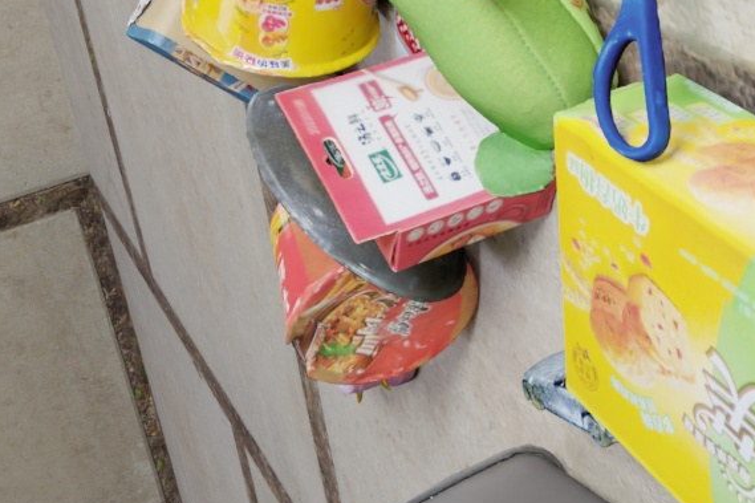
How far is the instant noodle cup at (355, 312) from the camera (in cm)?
86.6
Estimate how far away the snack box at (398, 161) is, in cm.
70.0
